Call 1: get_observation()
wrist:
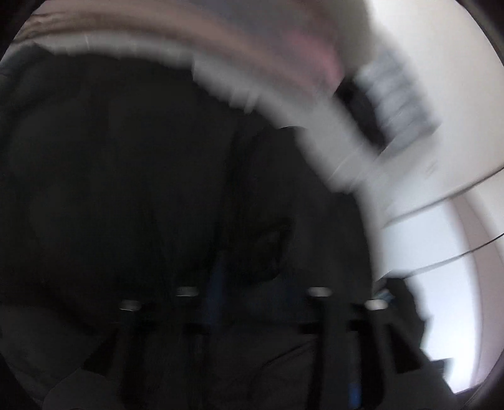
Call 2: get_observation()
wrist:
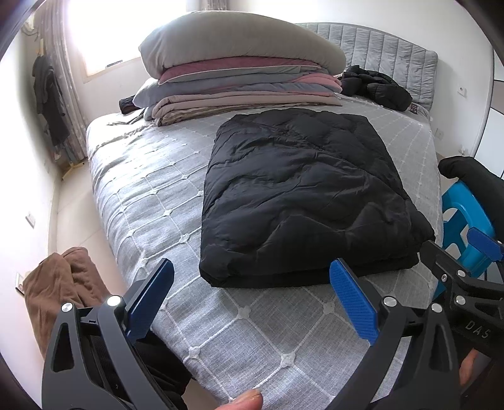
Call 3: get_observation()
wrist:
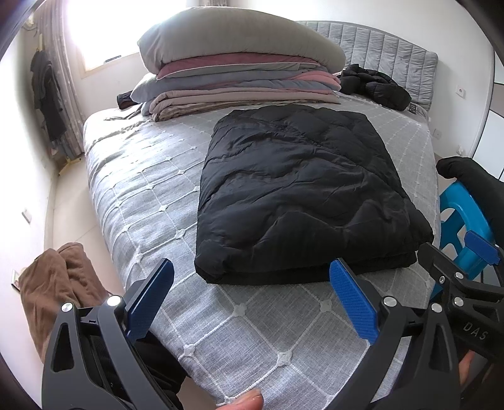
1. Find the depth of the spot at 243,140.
26.3 cm
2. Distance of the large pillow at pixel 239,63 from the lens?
59.2 cm
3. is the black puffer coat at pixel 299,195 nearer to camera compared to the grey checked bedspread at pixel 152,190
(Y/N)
Y
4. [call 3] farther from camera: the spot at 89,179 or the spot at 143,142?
the spot at 143,142
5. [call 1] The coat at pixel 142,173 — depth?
13.1 cm
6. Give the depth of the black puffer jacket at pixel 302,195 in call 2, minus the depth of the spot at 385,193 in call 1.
-131.5 cm
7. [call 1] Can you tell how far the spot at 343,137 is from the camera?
60.0 cm
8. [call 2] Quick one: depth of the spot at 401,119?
74.7 cm
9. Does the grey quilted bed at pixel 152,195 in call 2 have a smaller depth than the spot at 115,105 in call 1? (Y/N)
N
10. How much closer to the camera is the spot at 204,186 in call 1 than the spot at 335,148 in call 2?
8.4 cm
